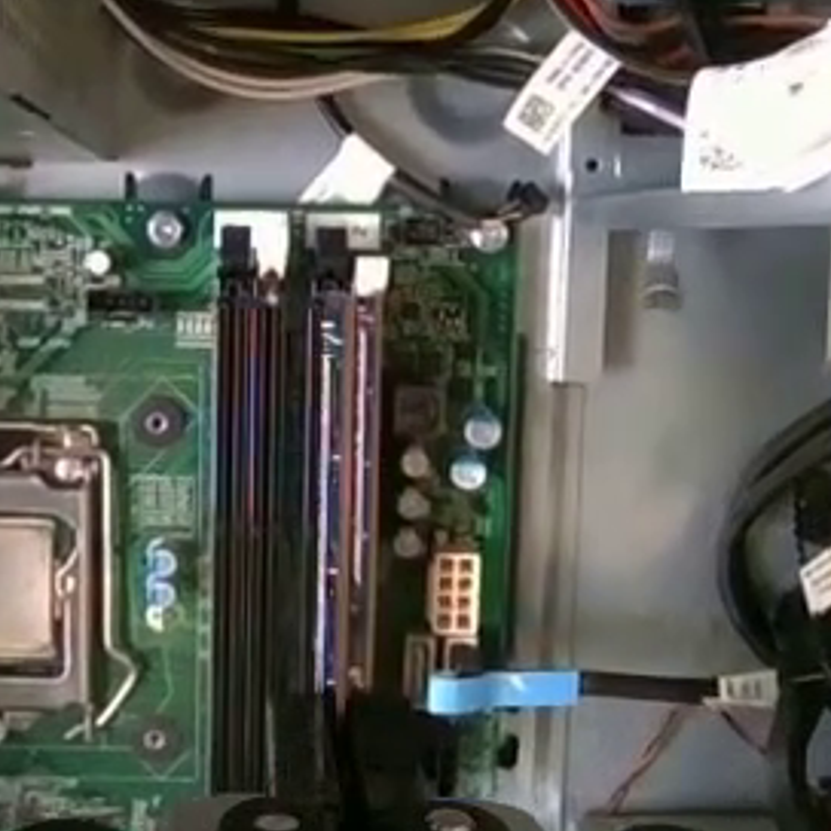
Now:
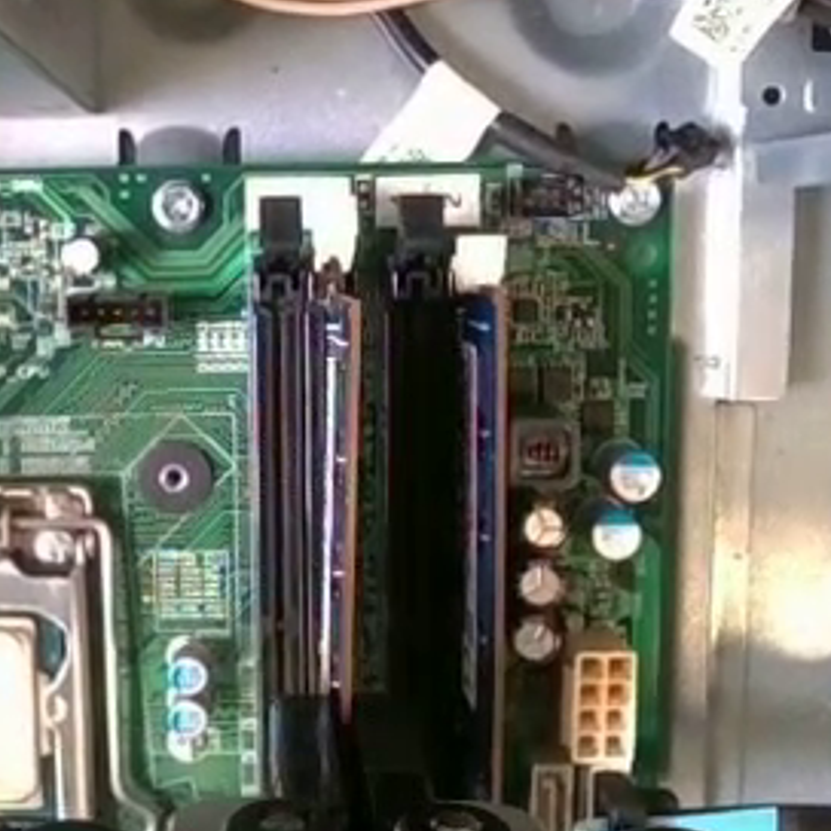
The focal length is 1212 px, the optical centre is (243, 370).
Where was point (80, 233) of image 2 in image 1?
[97, 246]
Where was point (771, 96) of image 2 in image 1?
[591, 165]
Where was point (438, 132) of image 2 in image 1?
[352, 183]
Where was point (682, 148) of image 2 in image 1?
[523, 200]
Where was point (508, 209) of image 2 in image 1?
[399, 238]
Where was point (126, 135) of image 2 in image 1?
[130, 177]
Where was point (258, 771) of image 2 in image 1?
[210, 641]
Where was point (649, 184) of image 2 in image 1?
[500, 225]
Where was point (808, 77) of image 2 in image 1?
[617, 152]
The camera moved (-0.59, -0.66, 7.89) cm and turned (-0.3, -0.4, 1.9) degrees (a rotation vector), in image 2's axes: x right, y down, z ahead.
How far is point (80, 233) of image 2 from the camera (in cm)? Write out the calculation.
Match in image 1: (97, 246)
Lens distortion: small
Without the rotation = (97, 246) rotated by (0.3, 0.4, -1.9) degrees = (101, 244)
Parallax in x = 101 − 80 = 21 px
Pixels from centre = 101 − 243 = -142 px
Depth = (focal length × move right − pixels from centre × move ahead) / parallax = (1212 × (-0.59) − (-142) × 7.89) / 21 = (-715.08 − (-1120.38)) / 21 = 405.3 / 21 = 19.3 cm
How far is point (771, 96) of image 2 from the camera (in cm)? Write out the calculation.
Match in image 1: (591, 165)
Lens distortion: small
Without the rotation = (591, 165) rotated by (0.3, 0.4, -1.9) degrees = (593, 146)
Parallax in x = 593 − 771 = -178 px
Pixels from centre = 593 − 243 = 350 px
Depth = (focal length × move right − pixels from centre × move ahead) / parallax = (1212 × (-0.59) − 350 × 7.89) / (-178) = (-715.08 − 2761.5) / (-178) = -3476.58 / (-178) = 19.5 cm
